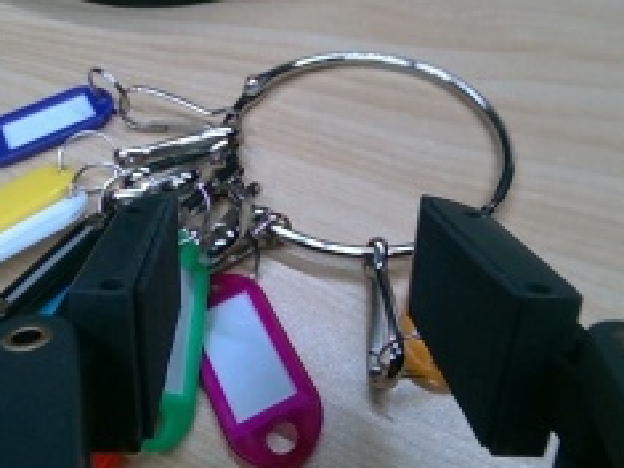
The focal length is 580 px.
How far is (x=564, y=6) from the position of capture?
0.229 m

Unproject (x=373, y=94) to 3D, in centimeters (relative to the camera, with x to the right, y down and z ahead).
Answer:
(2.0, -4.6, 19.4)

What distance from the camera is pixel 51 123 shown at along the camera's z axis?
174mm

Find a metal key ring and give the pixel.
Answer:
(375, 147)

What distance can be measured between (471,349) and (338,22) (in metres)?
0.163

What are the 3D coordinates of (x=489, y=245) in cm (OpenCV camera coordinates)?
(2.5, 0.2, 8.7)

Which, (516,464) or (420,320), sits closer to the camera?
(420,320)

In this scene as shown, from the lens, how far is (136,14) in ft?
0.711

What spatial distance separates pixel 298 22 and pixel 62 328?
0.581 feet

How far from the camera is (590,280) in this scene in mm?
154

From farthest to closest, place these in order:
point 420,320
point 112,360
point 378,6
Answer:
point 378,6 > point 420,320 > point 112,360

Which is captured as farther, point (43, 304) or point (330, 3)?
point (330, 3)

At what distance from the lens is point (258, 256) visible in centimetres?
15.0

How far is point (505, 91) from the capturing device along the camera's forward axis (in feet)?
0.646

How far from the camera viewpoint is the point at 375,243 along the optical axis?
14.8 centimetres

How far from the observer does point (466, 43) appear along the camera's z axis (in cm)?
21.2

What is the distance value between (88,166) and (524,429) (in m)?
0.133

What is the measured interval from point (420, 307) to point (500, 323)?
0.96 inches
